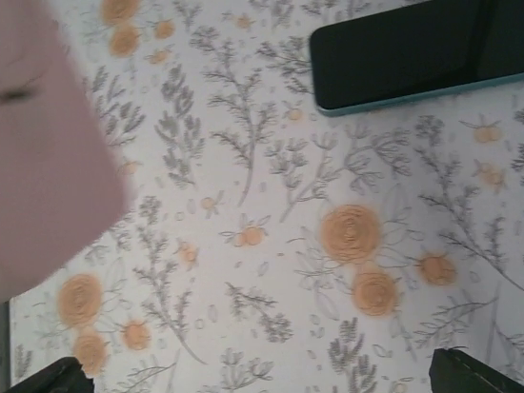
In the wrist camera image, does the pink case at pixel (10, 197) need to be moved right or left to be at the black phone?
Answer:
right
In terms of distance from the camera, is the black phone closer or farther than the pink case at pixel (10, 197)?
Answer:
farther
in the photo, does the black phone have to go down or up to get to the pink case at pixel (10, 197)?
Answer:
down
